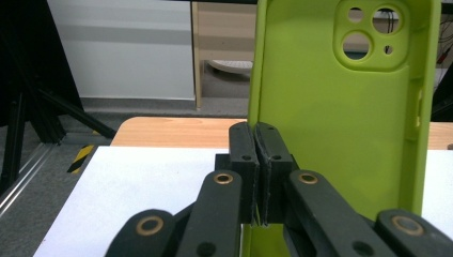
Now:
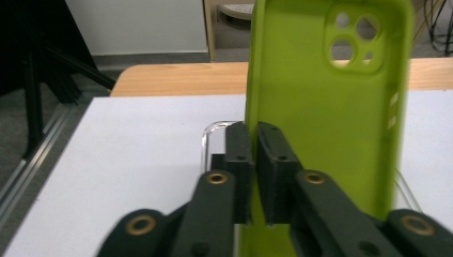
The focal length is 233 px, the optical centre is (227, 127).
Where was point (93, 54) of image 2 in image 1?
[82, 96]
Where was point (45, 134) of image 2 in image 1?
[20, 174]
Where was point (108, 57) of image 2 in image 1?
[97, 99]
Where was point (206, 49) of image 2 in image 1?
[193, 97]
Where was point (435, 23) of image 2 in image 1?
hidden
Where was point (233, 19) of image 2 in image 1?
[219, 71]
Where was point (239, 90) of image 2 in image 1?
[226, 143]
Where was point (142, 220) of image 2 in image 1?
on the gripper
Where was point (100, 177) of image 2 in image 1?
[103, 219]
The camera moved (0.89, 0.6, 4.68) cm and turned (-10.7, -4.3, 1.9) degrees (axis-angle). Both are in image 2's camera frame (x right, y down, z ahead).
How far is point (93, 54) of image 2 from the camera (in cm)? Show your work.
In image 1: (82, 96)
Lens distortion: small
Corrected for the turn = (82, 96) rotated by (10.7, 4.3, -1.9) degrees = (98, 57)
Disparity in x = 98 - 93 = 5 px, too small to triangulate
Depth by eye ≈ 134.7 cm
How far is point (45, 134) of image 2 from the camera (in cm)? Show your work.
In image 1: (20, 174)
Lens distortion: small
Corrected for the turn = (20, 174) rotated by (10.7, 4.3, -1.9) degrees = (54, 134)
Disparity in x = 54 - 45 = 9 px, too small to triangulate
Depth by eye ≈ 111.0 cm
